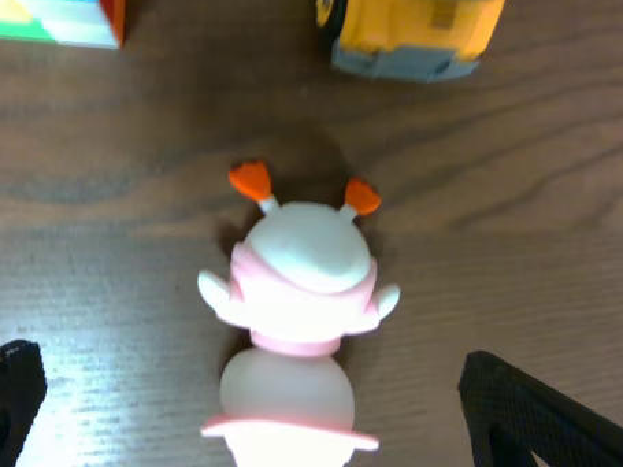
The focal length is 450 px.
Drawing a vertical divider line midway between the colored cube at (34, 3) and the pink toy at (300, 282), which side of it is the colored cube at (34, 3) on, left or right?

left

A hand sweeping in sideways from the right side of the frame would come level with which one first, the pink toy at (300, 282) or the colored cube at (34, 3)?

the pink toy

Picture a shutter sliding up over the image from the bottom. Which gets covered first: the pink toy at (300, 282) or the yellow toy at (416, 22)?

the pink toy

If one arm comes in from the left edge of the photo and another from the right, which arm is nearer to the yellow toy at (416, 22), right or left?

right

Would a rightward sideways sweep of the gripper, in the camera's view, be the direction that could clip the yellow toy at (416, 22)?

yes

